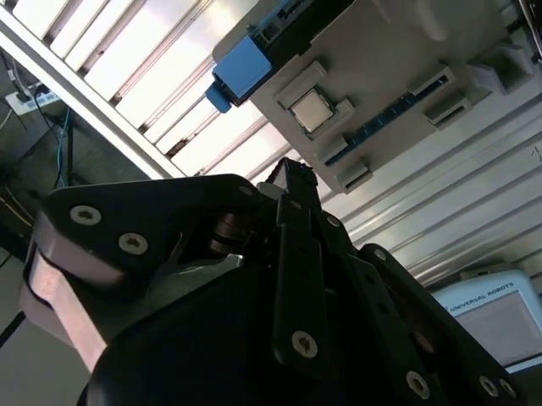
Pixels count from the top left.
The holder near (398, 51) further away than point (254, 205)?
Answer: Yes.
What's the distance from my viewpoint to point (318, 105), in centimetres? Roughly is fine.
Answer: 33 cm.
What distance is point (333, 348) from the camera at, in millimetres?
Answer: 77 mm.
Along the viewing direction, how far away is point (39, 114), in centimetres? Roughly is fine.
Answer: 123 cm.
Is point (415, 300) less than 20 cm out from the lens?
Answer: Yes.
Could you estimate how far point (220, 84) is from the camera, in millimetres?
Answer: 190 mm.
